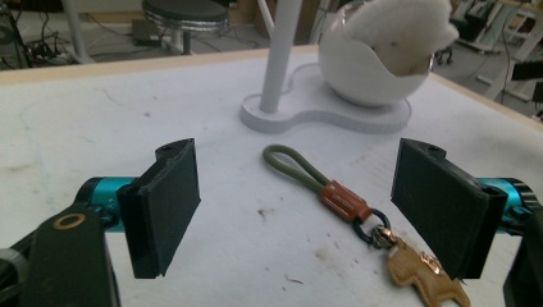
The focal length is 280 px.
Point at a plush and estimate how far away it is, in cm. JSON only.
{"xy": [404, 28], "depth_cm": 28.6}
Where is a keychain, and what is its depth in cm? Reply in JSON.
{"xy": [415, 269], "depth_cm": 18.6}
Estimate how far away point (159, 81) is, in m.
0.329
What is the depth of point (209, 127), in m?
0.279
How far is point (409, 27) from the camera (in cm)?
28.5
